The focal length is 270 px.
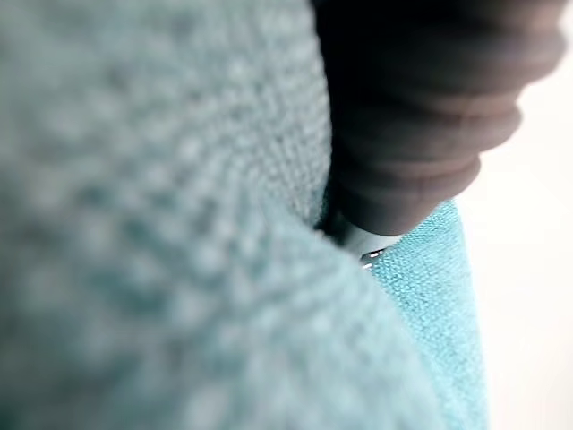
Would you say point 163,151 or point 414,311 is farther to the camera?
point 414,311

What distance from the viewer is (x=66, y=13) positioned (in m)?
0.029

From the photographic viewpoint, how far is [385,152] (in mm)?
62

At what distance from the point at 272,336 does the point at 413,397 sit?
0.040m

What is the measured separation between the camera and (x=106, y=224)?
34 mm

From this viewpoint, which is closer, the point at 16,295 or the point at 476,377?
the point at 16,295

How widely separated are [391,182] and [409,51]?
0.101 ft

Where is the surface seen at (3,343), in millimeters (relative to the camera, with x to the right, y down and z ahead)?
(-30, 13, 28)

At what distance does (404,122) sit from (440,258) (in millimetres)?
60

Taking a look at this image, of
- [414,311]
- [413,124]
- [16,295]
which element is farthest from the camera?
[414,311]

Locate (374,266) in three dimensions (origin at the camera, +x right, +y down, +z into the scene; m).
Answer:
(0.027, 0.015, 0.091)

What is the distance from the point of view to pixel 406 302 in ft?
0.305

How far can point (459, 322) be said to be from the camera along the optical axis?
0.099m

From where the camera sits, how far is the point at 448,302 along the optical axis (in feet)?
0.320

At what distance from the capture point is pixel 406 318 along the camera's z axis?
88mm

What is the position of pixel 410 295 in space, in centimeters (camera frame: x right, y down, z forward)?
(4.1, 2.6, 9.6)

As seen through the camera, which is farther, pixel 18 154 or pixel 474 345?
pixel 474 345

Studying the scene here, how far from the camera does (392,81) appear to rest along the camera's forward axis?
48 millimetres

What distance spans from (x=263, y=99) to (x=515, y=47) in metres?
0.040

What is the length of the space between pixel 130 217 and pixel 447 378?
103mm

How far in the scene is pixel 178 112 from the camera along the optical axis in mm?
38

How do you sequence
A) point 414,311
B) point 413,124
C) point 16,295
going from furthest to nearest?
point 414,311 > point 413,124 > point 16,295

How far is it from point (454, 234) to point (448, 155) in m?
0.050
